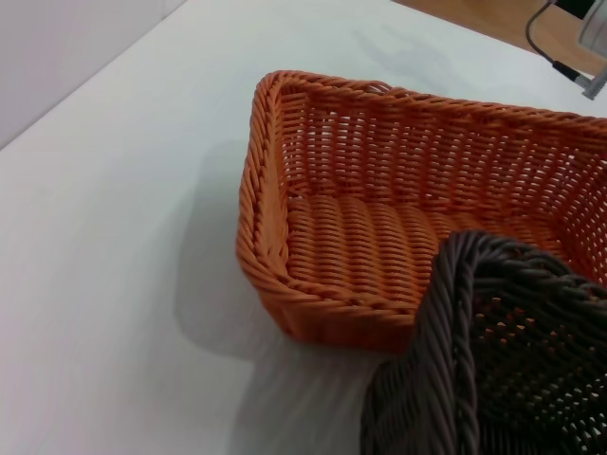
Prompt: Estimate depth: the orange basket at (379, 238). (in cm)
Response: 49.9

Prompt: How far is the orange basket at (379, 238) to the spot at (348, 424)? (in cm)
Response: 16.8

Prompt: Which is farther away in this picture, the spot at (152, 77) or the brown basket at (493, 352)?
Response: spot at (152, 77)

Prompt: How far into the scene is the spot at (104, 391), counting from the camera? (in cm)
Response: 37.9

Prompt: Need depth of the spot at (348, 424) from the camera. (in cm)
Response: 39.1

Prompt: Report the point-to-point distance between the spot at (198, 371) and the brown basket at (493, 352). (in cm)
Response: 19.4

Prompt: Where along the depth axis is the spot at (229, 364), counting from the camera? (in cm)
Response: 40.7

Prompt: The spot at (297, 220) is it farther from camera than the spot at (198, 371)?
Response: yes

